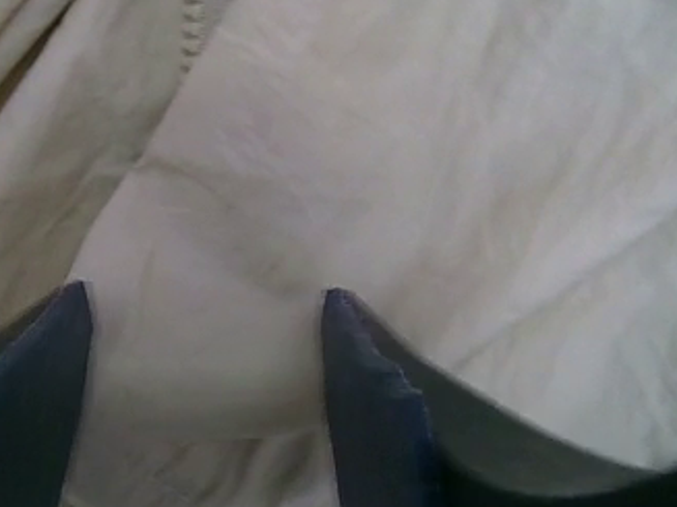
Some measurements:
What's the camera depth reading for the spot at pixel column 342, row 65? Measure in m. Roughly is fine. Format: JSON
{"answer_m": 0.14}
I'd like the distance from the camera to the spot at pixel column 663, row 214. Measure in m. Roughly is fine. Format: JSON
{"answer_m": 0.15}
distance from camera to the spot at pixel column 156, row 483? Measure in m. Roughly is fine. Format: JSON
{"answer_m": 0.16}
